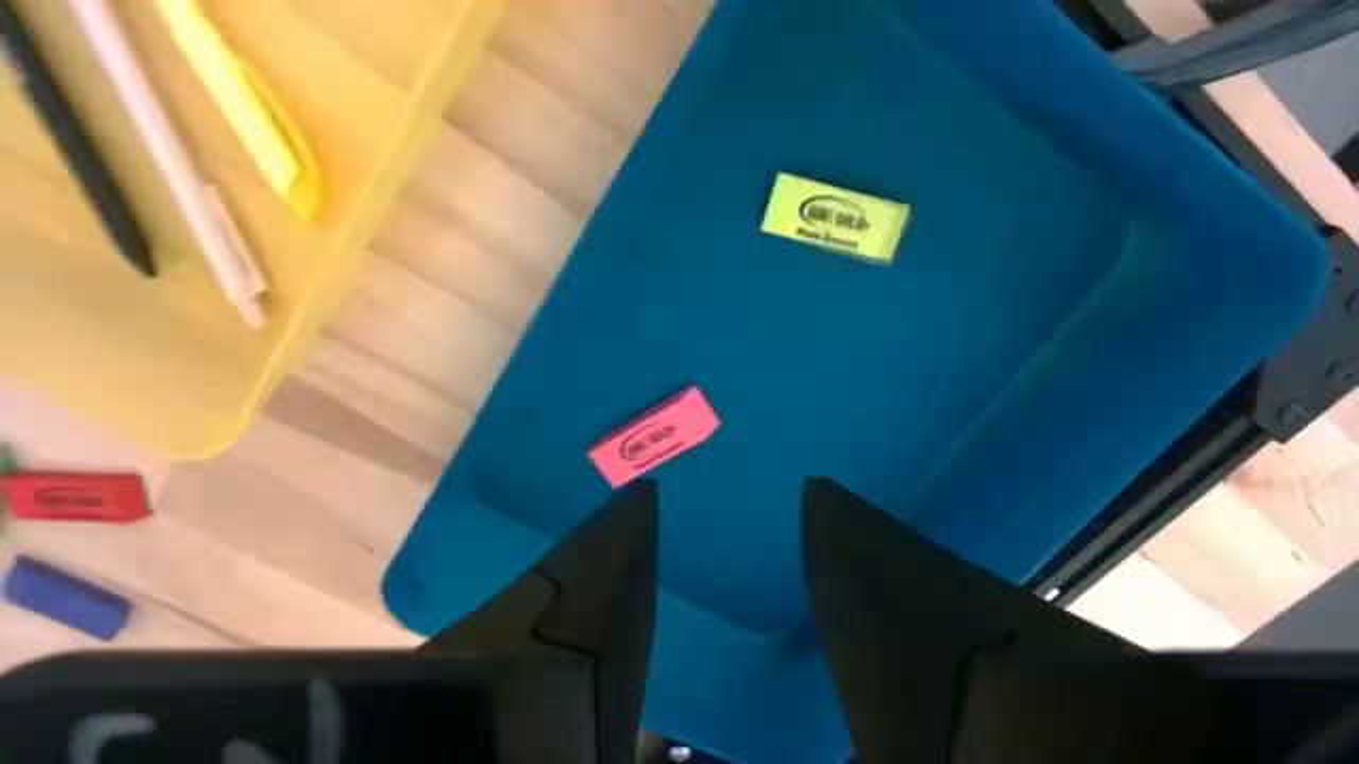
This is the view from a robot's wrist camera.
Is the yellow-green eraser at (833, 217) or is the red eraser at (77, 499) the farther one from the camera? red eraser
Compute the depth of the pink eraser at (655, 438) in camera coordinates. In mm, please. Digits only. 274
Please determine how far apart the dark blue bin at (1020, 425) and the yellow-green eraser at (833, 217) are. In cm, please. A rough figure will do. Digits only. 11
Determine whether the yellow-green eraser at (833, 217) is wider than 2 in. no
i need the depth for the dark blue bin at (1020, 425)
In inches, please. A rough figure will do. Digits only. 11
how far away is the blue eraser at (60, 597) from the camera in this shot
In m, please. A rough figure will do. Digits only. 0.30
